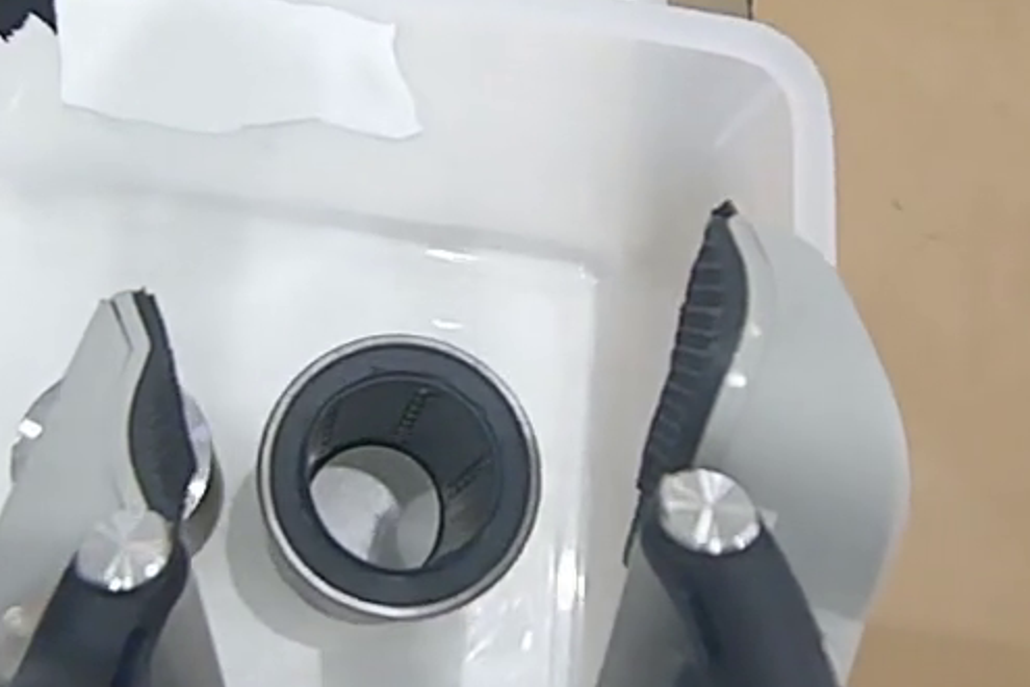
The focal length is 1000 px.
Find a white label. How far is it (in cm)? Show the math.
Position in the image: (229, 71)
Edges: (59, 49), (396, 57)
Size in the image = √((396 - 59)² + (57 - 49)²) = 337 px
Actual size ≈ 7.1 cm
Depth = focal length · actual size / size in the image = 1000 · 7.1 / 337 = 21.1 cm
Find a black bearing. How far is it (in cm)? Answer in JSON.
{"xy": [398, 506], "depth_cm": 24.5}
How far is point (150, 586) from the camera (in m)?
0.09
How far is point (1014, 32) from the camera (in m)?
0.32
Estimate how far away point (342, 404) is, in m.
0.19
